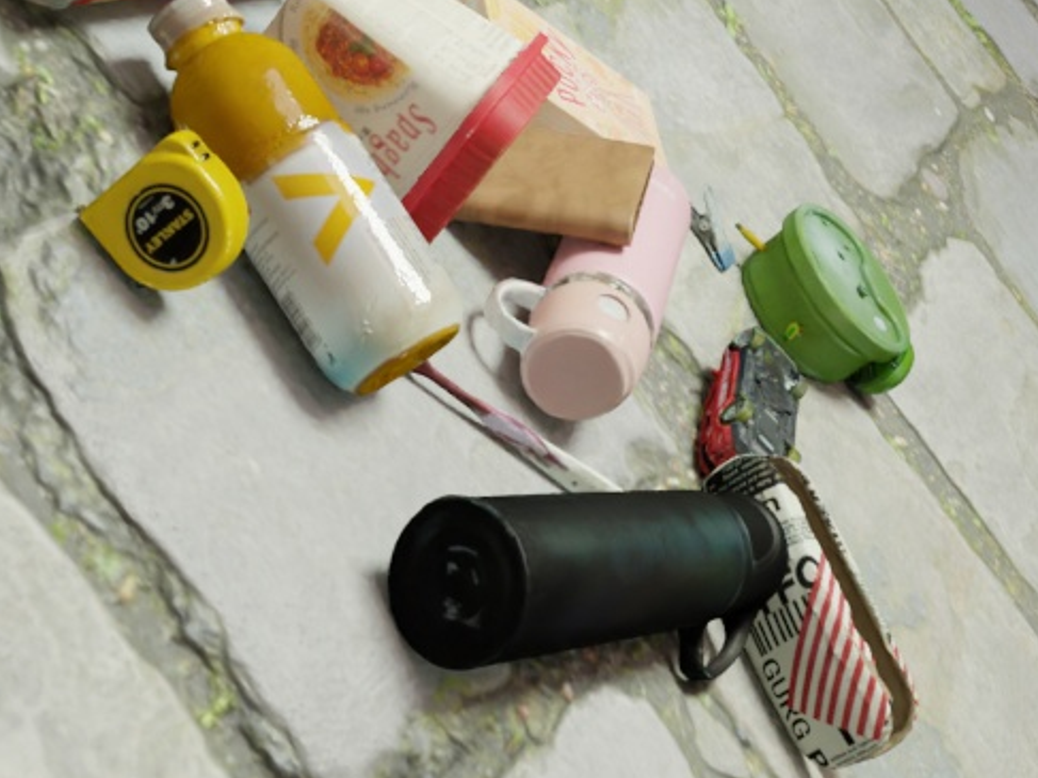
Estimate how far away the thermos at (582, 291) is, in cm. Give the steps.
Edges: (506, 343), (689, 197)
Actual size across the view ≈ 12.4 cm
Size in pixels = √((689 - 506)² + (343 - 197)²) = 234 px
Focal length ≈ 1960 px
Depth = focal length × actual size / size in pixels = 1960 × 12.4 / 234 = 103.9 cm
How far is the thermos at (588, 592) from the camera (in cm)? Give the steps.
Edges: (385, 584), (788, 574)
Actual size across the view ≈ 17.8 cm
Size in pixels = √((788 - 385)² + (584 - 574)²) = 403 px
Depth = focal length × actual size / size in pixels = 1960 × 17.8 / 403 = 86.6 cm
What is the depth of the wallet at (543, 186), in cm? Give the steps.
Edges: (478, 184), (635, 229)
Actual size across the view ≈ 8.8 cm
Size in pixels = √((635 - 478)² + (229 - 184)²) = 163 px
Depth = focal length × actual size / size in pixels = 1960 × 8.8 / 163 = 105.8 cm
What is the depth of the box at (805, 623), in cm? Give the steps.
Edges: (724, 463), (870, 760)
Actual size across the view ≈ 16.9 cm
Size in pixels = √((870 - 724)² + (760 - 463)²) = 331 px
Depth = focal length × actual size / size in pixels = 1960 × 16.9 / 331 = 100.1 cm
